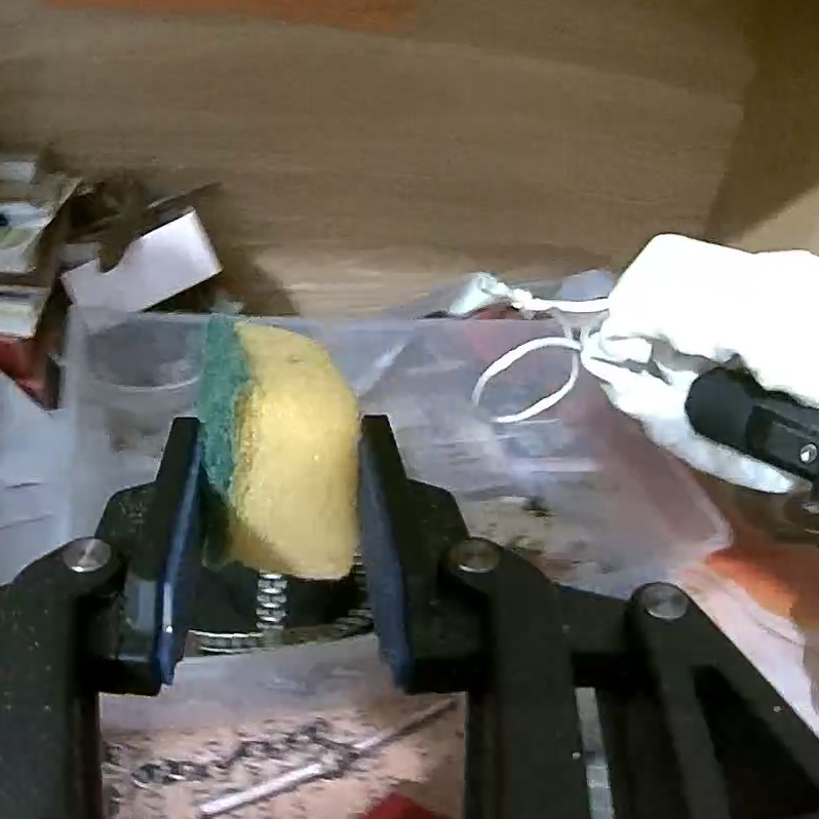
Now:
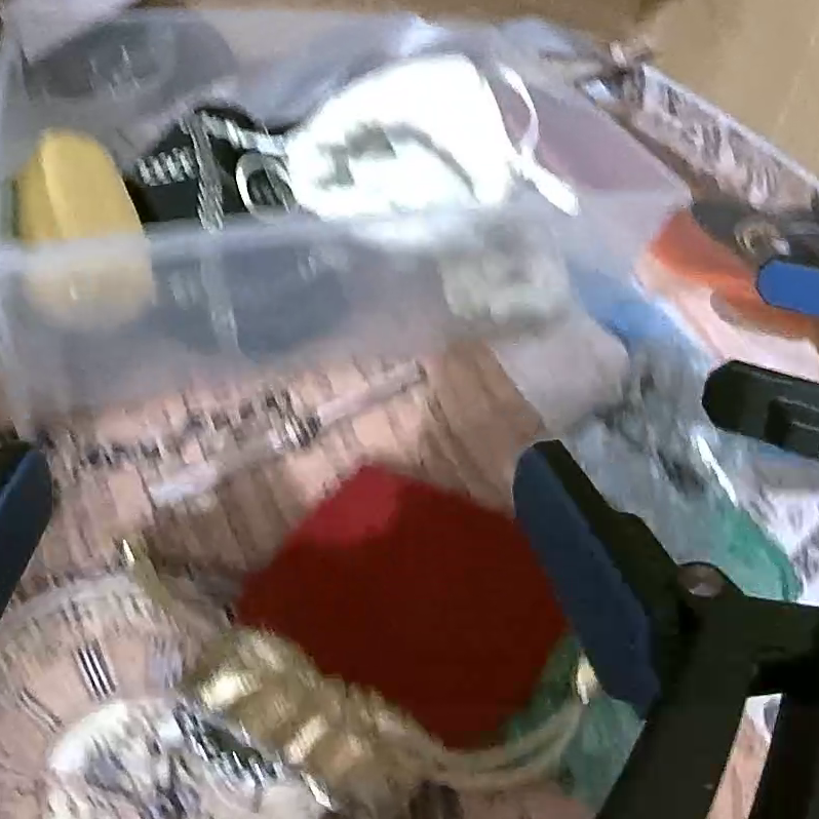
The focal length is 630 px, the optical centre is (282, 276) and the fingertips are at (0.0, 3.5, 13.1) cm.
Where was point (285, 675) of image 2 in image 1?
out of view
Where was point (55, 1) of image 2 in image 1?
[123, 273]
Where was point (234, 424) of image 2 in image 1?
[279, 753]
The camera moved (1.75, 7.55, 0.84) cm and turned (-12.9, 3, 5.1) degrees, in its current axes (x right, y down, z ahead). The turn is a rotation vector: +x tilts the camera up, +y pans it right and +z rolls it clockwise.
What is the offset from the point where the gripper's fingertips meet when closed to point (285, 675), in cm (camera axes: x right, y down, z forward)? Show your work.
Same point in image 1: out of view, so can't triangulate
Depth by eye: about 12.0 cm
Right of the camera: about 0.1 cm
Down from the camera: about 8.9 cm
From the fingertips = (right, down, depth) - fingertips = (0.1, 8.9, 12.0) - (0.0, 3.5, 13.1) = (0.1, 5.4, -1.1) cm
Would closing now pinch that exact spot? no
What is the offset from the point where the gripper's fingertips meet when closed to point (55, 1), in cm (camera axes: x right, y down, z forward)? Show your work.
Same point in image 1: (123, 273)
Lens distortion: too large to triangulate
Depth by eye: about 27.4 cm
Right of the camera: about -11.1 cm
Down from the camera: about -13.5 cm
From the fingertips = (right, down, depth) - fingertips = (-11.1, -13.5, 27.4) - (0.0, 3.5, 13.1) = (-11.1, -17.0, 14.3) cm
Would closing now pinch that exact spot? no
